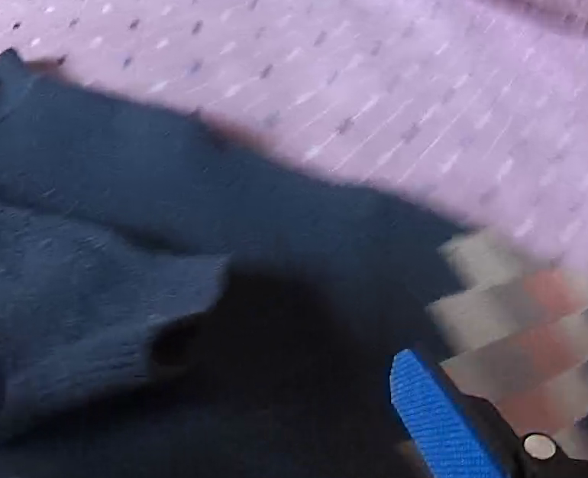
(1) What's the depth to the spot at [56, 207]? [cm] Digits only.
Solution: 23.1
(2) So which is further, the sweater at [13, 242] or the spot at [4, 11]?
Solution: spot at [4, 11]
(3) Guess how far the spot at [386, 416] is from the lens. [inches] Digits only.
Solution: 8.5
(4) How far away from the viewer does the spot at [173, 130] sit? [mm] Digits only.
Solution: 273
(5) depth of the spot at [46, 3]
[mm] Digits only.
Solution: 343
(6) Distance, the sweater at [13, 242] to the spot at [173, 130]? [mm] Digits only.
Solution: 122
